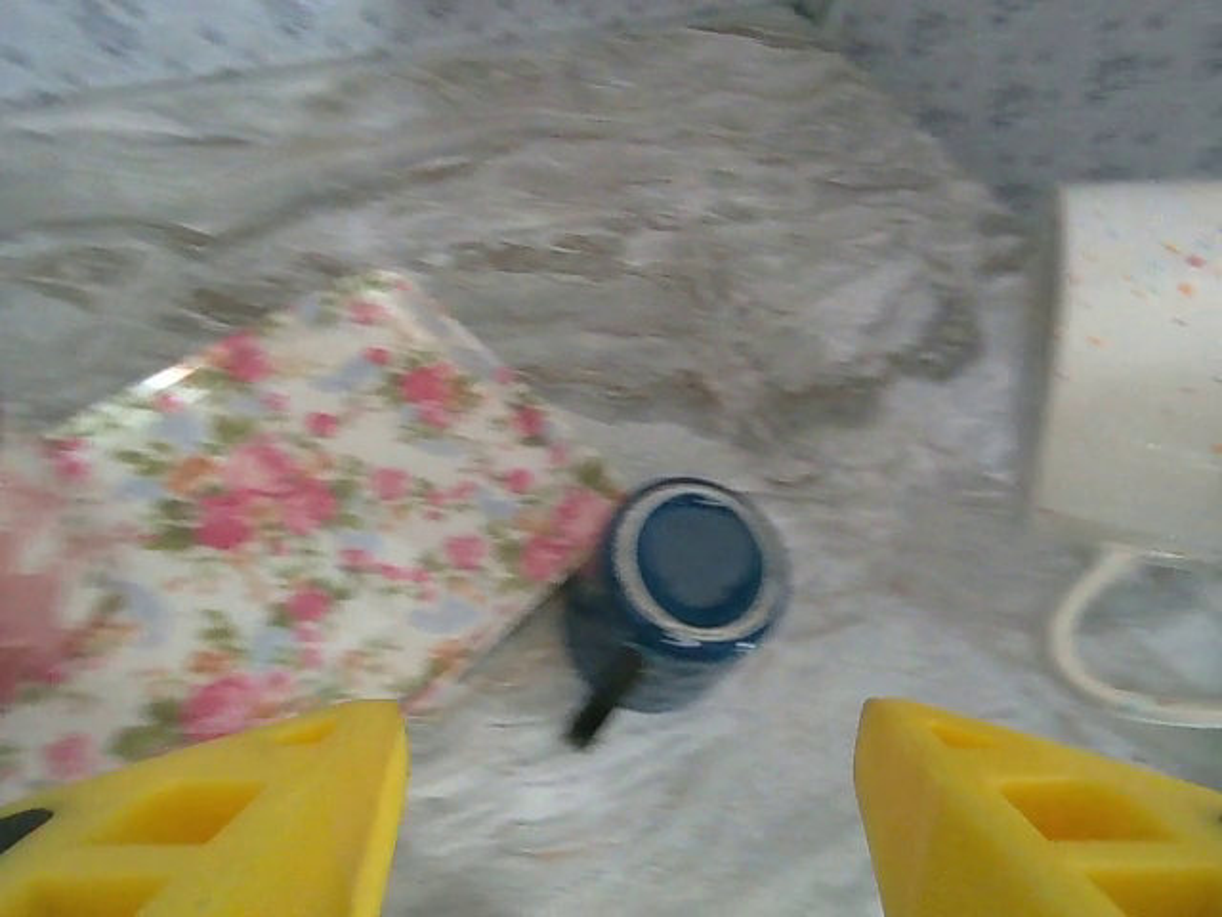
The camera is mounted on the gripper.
Query: Please work out how wide the blue mug @ [680, 591] is. (Unit: cm) Number only.
Result: 7.2
Query: how far the blue mug @ [680, 591] from the floral tray @ [354, 501]
(Unit: cm) Number only.
Result: 17.6
Query: Report the depth value at the floral tray @ [354, 501]. (Unit: cm) Number only.
Result: 37.3
